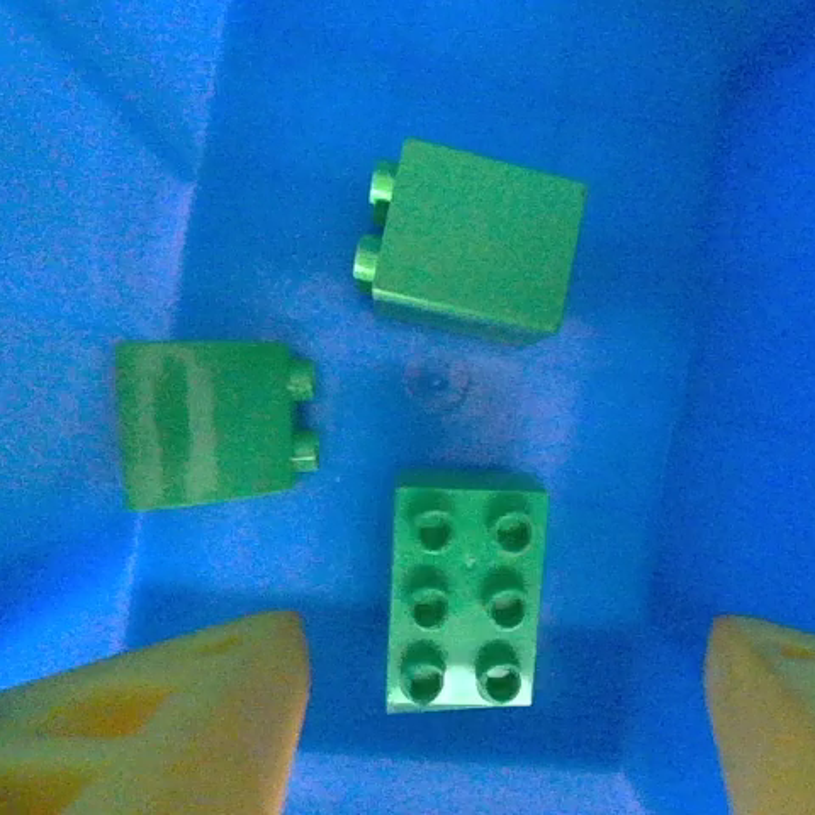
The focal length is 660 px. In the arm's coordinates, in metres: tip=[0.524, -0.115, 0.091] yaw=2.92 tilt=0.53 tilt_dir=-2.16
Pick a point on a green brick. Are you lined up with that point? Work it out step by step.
Green brick: pixel (467, 527)
Spot straight below the gripper: (461, 577)
Gap right in the image ≈ 0.001 m
Gap up in the image ≈ 0.010 m
Image right, in the arm's axes = (cos(yaw), sin(yaw)) = (cos(2.92), sin(2.92)) = (-0.976, 0.220)
Image up, in the arm's axes = (-sin(yaw), cos(yaw)) = (-0.220, -0.976)
Move = gap right × image right + gap up × image up = 0.001 × (-0.976, 0.220) + 0.010 × (-0.220, -0.976) = (-0.003, -0.010) m
New position = tip + move = (0.524, -0.115) + (-0.003, -0.010) = (0.521, -0.125) m
Length of the move = √((-0.003)² + (-0.010)²) = 0.010 m
Lined up (within 0.02 m)? 0.010 < 0.02, so yes
